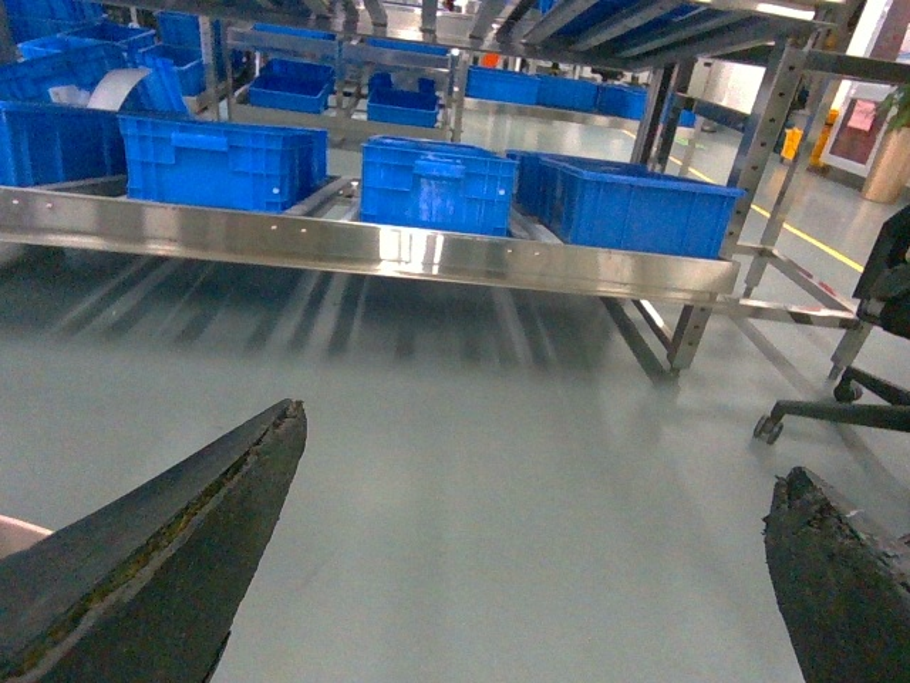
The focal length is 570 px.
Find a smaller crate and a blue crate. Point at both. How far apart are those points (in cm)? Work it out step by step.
Smaller crate: at (181, 162), depth ≈ 117.8 cm
Blue crate: at (633, 209), depth ≈ 121.1 cm
Difference in the image plane ≈ 96.2 cm
Depth difference = 121.1 − 117.8 = 3.3 cm
Distance = √(difference in the image plane² + depth difference²) = √(96.2² + 3.3²) = 96.3 cm
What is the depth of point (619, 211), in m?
1.21
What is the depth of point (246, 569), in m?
0.09
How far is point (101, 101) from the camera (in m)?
1.33
